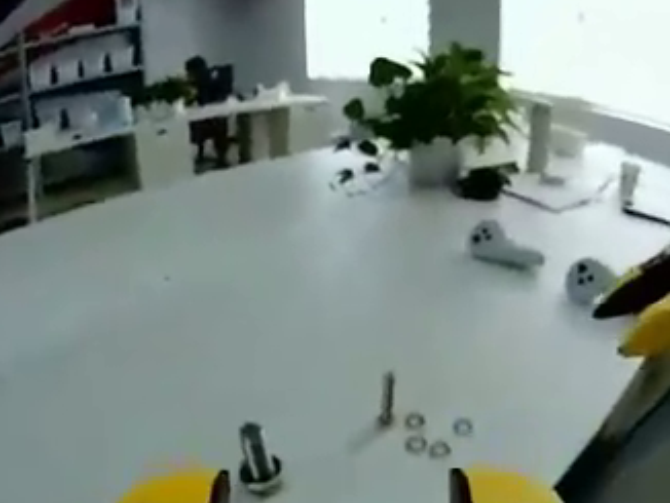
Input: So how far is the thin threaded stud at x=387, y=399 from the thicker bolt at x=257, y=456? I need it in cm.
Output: around 12.8 cm
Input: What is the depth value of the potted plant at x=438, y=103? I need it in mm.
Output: around 958 mm
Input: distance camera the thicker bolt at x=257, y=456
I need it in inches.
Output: around 11.7 in
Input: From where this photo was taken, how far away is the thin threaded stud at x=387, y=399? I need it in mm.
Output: around 368 mm
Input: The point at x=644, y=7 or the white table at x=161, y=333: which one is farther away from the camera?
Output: the point at x=644, y=7
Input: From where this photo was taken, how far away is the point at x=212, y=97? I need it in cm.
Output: around 369.8 cm
